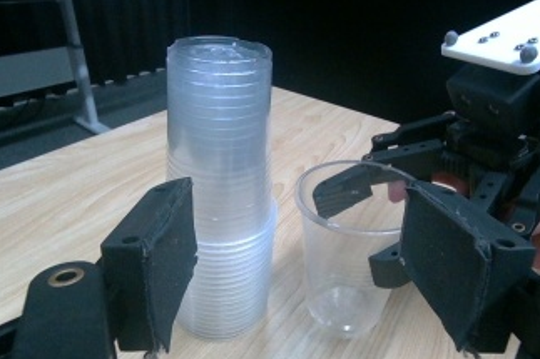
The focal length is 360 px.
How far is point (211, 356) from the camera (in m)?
0.238
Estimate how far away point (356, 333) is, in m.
0.227
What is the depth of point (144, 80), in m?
2.398
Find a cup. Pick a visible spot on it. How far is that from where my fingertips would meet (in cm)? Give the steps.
Where the fingertips would meet: at (296, 218), depth ≈ 11.4 cm
Cup: at (353, 217), depth ≈ 23.3 cm
Forward = object depth - fingertip depth = 23.3 - 11.4 = 11.9 cm
Right of the fingertips ≈ 4.7 cm
Down from the fingertips ≈ 0.8 cm
Straight-line distance = sqrt(forward^2 + right^2 + down^2) = sqrt(11.9^2 + 4.7^2 + 0.8^2) = 12.8 cm
